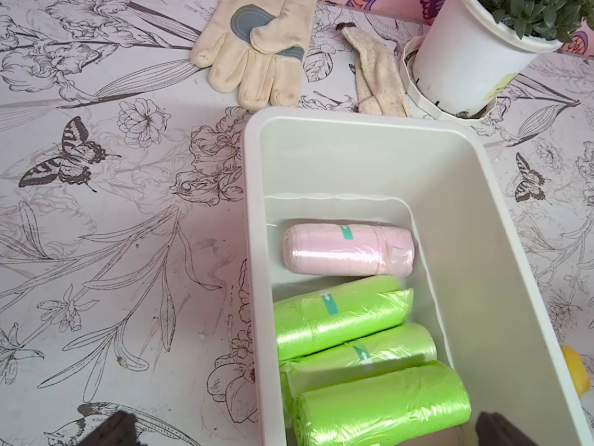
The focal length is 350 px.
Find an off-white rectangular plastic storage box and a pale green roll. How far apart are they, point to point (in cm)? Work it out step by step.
Off-white rectangular plastic storage box: at (331, 165), depth: about 31.0 cm
Pale green roll: at (355, 417), depth: about 25.5 cm
Offset across the image: about 18.2 cm
Depth offset = 31.0 - 25.5 = 5.5 cm
Distance = sqrt(offset across the image^2 + depth offset^2) = sqrt(18.2^2 + 5.5^2) = 19.0 cm
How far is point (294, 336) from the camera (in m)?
0.297
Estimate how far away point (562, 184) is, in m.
0.544
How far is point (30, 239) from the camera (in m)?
0.319
